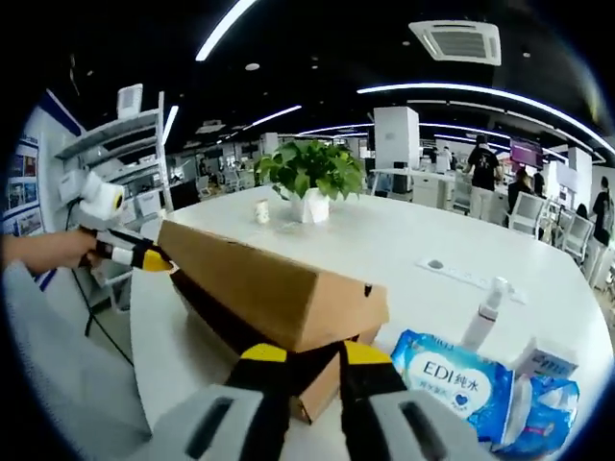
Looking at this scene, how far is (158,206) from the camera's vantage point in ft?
5.24

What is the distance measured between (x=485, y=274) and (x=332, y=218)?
0.56 metres

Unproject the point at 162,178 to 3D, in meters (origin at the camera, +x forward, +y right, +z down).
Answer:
(1.511, -1.533, -0.690)

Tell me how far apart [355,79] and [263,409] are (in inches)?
179.76

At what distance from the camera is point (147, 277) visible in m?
0.42

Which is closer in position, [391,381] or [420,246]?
[391,381]

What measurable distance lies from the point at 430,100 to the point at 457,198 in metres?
3.32

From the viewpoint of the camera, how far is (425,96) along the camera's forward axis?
134.32 inches

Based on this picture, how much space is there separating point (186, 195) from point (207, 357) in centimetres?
267.1

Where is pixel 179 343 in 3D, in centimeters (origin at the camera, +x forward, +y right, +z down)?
(24.4, -22.0, 15.5)

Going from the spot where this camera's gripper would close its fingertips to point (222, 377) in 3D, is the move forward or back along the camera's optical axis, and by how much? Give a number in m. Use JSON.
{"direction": "forward", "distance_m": 0.073}

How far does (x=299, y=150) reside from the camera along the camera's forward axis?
21.43 inches

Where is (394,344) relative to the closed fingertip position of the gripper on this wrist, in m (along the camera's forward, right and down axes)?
(0.116, 0.098, 0.080)

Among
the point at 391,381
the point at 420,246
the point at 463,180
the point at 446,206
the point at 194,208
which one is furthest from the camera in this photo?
the point at 446,206

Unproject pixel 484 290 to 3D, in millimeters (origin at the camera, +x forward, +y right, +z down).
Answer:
(307, 353, 91)

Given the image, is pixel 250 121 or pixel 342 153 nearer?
pixel 342 153

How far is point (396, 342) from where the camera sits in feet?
0.80

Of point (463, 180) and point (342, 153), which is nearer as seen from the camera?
point (342, 153)

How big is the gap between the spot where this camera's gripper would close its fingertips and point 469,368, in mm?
186

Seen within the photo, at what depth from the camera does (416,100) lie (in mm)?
3716

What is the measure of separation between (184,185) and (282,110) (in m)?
3.83

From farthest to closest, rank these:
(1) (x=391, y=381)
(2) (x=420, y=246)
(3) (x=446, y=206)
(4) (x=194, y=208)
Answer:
(3) (x=446, y=206), (4) (x=194, y=208), (2) (x=420, y=246), (1) (x=391, y=381)

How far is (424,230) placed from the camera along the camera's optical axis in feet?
2.03

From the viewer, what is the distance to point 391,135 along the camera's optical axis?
15.176ft

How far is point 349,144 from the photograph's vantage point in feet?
19.19

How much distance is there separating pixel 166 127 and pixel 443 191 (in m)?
5.92

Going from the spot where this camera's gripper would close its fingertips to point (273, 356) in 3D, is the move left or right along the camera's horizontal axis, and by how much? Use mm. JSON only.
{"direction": "left", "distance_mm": 32}
